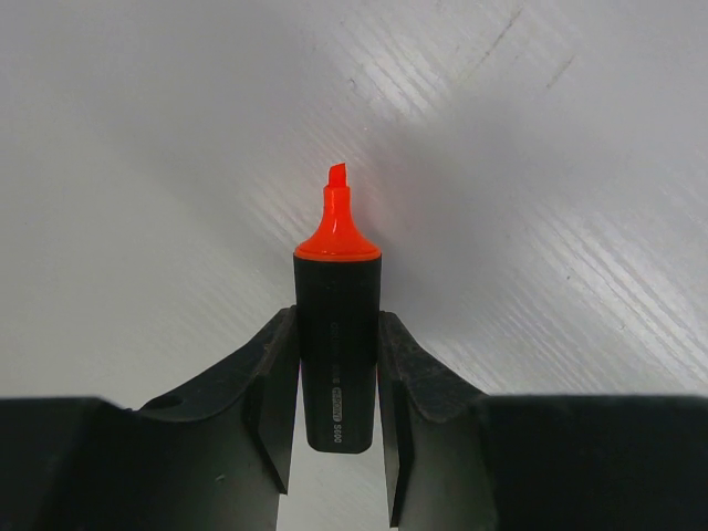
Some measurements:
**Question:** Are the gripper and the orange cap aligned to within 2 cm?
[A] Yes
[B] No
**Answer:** B

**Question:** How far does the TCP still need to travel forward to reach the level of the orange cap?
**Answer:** 0.8 cm

